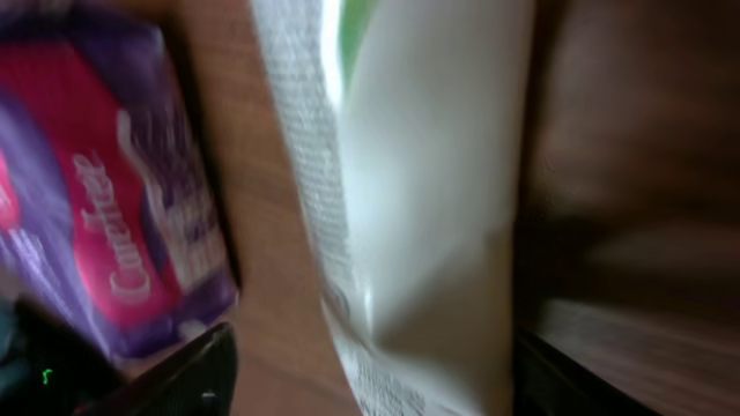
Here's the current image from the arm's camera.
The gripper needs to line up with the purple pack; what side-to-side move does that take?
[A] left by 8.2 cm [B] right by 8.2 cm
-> A
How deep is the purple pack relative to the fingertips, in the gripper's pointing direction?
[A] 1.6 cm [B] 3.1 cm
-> B
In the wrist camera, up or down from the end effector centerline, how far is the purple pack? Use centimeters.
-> Up by 0.8 cm
